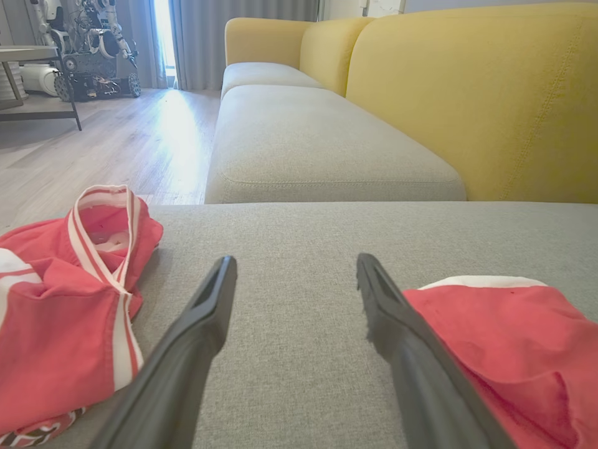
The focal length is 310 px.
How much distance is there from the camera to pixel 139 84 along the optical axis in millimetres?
3193

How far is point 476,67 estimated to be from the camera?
0.697 meters

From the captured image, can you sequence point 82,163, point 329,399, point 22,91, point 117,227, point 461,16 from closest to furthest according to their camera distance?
point 329,399 < point 117,227 < point 461,16 < point 82,163 < point 22,91

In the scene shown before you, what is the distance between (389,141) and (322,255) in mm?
558

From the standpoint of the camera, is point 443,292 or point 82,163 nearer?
point 443,292

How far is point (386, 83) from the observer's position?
3.683ft

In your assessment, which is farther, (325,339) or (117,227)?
(117,227)

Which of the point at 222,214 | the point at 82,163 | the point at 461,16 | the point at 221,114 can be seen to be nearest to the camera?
the point at 222,214

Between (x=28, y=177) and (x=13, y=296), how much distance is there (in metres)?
1.539

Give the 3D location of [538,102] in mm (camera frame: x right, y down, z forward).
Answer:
(445, -227, 563)

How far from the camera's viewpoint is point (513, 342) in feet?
0.544

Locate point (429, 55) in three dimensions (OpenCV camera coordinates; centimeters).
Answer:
(36.9, -47.9, 87.2)

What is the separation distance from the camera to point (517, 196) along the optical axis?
0.640m

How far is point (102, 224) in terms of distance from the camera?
0.266 metres

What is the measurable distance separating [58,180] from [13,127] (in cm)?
107.0

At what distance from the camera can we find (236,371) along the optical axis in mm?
197

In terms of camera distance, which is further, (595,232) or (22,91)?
(22,91)

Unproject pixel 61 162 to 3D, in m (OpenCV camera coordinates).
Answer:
(-1.138, -0.299, 1.426)

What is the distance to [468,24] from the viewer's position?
753 millimetres

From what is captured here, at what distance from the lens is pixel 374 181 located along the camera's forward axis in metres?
0.616

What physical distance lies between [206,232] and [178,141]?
1703 millimetres

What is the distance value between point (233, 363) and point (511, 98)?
707 millimetres

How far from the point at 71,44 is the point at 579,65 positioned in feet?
11.864
